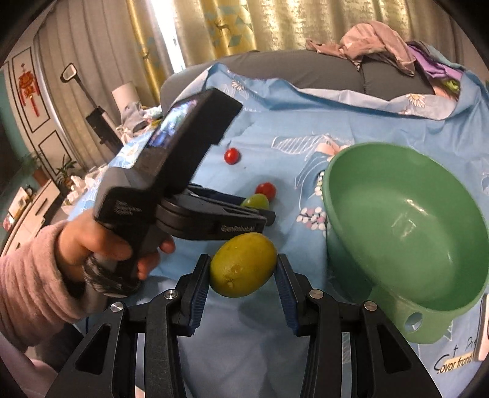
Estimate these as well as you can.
I need the image direction: is the yellow-green fruit at pixel (x=245, y=261) up or down from the red tomato at pixel (x=267, y=188) in this shot?
Answer:
down
Is the yellow-green fruit at pixel (x=245, y=261) narrow enough for a 9.3 centimetres grip?
Answer:
yes
Which way does the green fruit at pixel (x=257, y=200) need to move relative to the camera to reach the yellow-green fruit at pixel (x=245, y=261), farther or closer?
Answer:
closer
